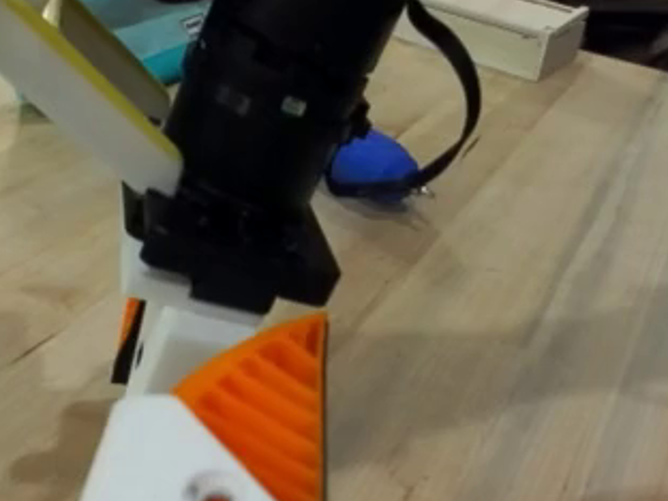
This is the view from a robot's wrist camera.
nearest to cam (the spot at (574,103)|the spot at (52,170)): The spot at (52,170)
the spot at (369,469) distance from viewpoint: 367 mm
estimated 3D distance, the spot at (133,202) to the spot at (52,170): 350 mm
the spot at (497,183) distance from the spot at (476,33): 282 mm
the spot at (476,33) depth (from camera): 846 mm
the spot at (497,183) distance to camera: 628 mm
Euclidean the spot at (350,159)–the spot at (369,469): 266 mm
